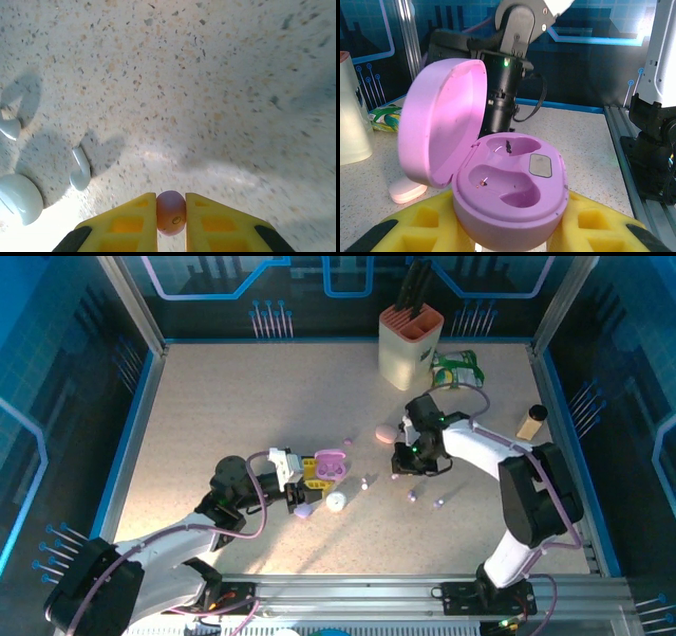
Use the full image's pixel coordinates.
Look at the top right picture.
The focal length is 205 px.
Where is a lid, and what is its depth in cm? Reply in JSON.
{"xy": [439, 126], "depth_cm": 7.1}
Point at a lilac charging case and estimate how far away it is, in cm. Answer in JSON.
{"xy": [513, 191], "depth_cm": 6.7}
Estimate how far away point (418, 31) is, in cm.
76.9
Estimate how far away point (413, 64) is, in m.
0.805
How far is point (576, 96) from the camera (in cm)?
71.1
